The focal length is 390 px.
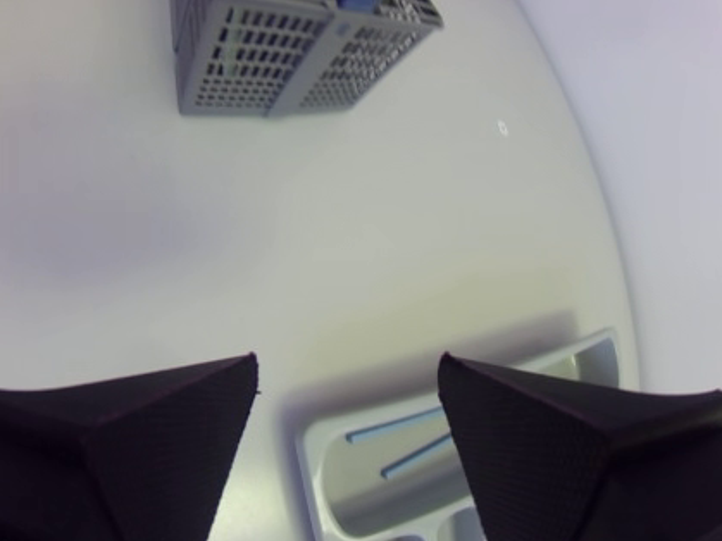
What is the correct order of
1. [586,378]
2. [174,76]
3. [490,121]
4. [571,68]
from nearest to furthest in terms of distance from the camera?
[174,76]
[586,378]
[490,121]
[571,68]

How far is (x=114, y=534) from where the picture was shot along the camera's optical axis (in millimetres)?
41

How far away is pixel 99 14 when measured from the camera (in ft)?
0.690

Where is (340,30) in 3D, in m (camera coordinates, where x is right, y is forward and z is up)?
(-0.011, 0.190, 0.135)

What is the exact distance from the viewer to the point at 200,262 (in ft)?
0.735

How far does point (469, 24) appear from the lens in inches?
18.59

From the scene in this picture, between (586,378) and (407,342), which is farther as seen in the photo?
(586,378)

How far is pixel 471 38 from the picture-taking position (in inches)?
18.13

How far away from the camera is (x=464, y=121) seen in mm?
392

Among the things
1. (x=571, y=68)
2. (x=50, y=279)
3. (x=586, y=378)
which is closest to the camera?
(x=50, y=279)

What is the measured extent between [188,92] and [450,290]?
0.251 meters

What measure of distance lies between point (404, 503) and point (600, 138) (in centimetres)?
64.0

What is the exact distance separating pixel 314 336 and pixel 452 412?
16.0cm

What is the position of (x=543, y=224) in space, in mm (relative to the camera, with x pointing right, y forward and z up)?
(216, 426, 53)

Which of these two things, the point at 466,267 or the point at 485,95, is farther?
the point at 485,95

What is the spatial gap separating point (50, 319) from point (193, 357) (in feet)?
0.296

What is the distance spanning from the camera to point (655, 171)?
0.488 metres

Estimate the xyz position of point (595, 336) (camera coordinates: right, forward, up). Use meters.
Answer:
(0.234, 0.338, -0.067)

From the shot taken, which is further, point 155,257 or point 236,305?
point 236,305

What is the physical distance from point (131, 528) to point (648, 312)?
2.302 feet

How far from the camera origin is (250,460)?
211 millimetres

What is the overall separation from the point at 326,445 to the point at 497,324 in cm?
20.7

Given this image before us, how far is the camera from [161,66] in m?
0.233
